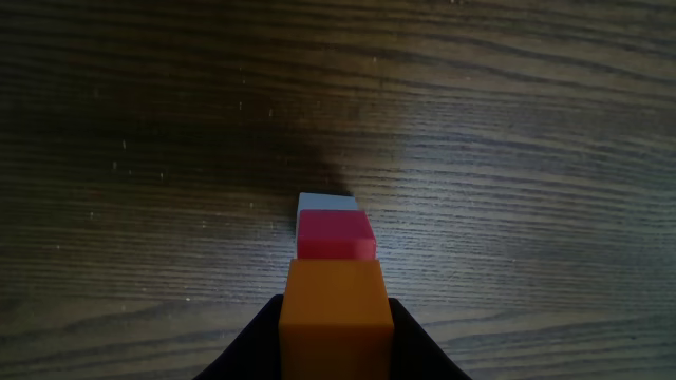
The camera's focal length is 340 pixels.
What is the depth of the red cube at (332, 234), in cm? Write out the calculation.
Physical span ≈ 2.4 cm
Edge pixels: (298, 234), (374, 234)
Span in the image = 374 − 298 = 76 px
Distance = focal length × physical span / span in the image = 340 × 2.4 / 76 = 10.7 cm
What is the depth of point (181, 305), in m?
0.172
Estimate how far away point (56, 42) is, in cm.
13.6
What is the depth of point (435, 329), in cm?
18.4
